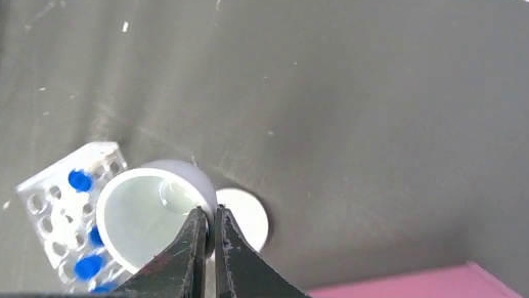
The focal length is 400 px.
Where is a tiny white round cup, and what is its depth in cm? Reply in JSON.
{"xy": [144, 205], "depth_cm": 16.5}
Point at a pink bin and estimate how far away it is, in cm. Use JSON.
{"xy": [467, 284], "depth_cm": 22.5}
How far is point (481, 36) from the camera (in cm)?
25.2
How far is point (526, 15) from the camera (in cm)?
24.5
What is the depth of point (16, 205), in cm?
34.7
